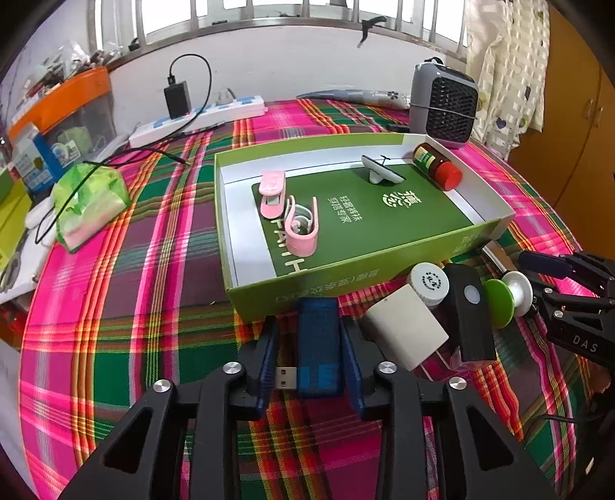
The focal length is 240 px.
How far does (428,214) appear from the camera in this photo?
187 millimetres

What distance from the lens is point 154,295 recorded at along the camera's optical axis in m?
0.14

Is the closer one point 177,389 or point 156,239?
point 177,389

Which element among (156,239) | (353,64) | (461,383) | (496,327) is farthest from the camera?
(353,64)

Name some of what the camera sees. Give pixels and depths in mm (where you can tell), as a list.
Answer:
- red-capped bottle [438,167]: 201 mm
- grey stand [379,170]: 191 mm
- pink clip [304,226]: 160 mm
- green packet [90,201]
- pink case [273,194]: 158 mm
- blue USB stick [318,346]: 106 mm

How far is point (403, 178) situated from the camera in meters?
0.19

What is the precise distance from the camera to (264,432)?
93 mm

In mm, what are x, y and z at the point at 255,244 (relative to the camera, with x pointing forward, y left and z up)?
(161, 36, 12)

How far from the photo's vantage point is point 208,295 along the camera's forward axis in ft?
0.46

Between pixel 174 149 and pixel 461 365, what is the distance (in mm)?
399

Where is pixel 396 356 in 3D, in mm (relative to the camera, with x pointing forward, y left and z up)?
(102, -43, -46)

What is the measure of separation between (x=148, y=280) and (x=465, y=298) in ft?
0.69

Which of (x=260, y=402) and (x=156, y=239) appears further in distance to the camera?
(x=156, y=239)

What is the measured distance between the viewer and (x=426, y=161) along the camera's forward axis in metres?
0.21

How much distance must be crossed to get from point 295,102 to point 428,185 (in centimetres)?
34.1

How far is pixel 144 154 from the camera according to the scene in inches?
11.14

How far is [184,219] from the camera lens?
7.17 inches

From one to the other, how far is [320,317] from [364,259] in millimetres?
36
